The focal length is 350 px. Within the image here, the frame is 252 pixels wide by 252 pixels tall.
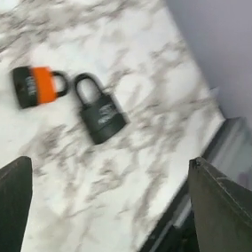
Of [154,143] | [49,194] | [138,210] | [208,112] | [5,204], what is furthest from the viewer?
[208,112]

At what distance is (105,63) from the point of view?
489mm

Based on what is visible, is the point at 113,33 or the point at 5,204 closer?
the point at 5,204

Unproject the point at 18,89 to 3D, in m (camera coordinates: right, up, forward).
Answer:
(-0.120, 0.041, 0.385)

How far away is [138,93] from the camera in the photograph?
20.80 inches

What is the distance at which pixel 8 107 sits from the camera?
38.5 centimetres

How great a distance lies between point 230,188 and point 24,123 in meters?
0.326

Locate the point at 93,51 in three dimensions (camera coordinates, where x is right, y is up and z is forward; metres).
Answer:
(-0.045, 0.102, 0.476)

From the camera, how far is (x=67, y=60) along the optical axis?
445mm

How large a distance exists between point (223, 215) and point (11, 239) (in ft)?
0.240

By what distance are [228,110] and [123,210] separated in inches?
14.11

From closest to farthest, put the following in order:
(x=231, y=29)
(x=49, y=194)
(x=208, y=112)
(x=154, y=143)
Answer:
(x=49, y=194) → (x=154, y=143) → (x=231, y=29) → (x=208, y=112)

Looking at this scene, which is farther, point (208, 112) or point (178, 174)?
point (208, 112)

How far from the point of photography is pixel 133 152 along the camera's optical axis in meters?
0.508

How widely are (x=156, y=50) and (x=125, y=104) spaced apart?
12.1cm

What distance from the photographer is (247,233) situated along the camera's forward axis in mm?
79

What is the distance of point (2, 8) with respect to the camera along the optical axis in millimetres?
392

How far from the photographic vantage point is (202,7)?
24.05 inches

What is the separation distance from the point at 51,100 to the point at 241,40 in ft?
1.234

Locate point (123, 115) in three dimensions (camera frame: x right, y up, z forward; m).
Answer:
(-0.004, 0.014, 0.465)

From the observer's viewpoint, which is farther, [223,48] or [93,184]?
[223,48]

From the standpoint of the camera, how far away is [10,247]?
120 millimetres

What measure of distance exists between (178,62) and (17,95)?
1.033 feet
